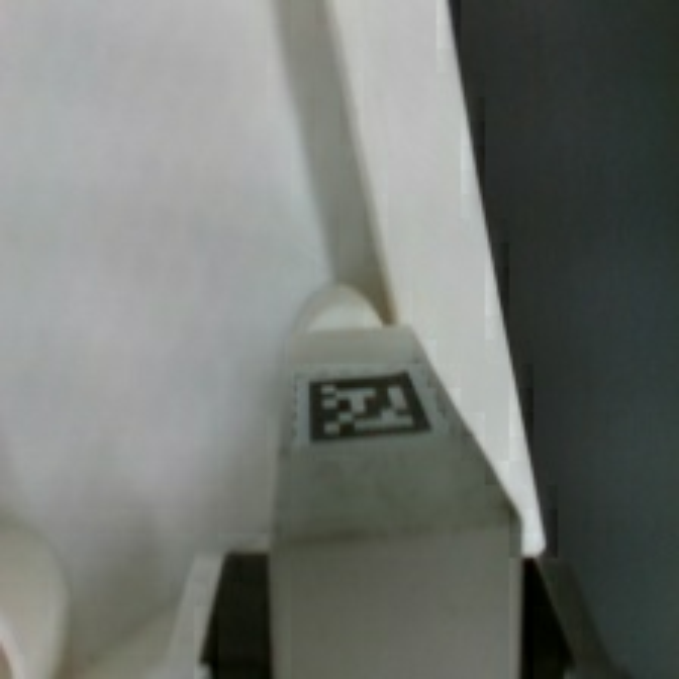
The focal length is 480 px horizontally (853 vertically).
| the tabletop located at [153, 274] distance from lens (mm) | 150 |
| measured depth of point [53, 80] (mm) | 142 |
| point [507, 195] camera range (mm) | 159 |
| sensor-to-point [259, 538] distance (mm) | 162 |
| depth to point [59, 28] (mm) | 141 |
| Distance (point [116, 80], the tabletop located at [153, 274]) (mm) | 34 |
| estimated depth of point [122, 189] (mm) | 147 |
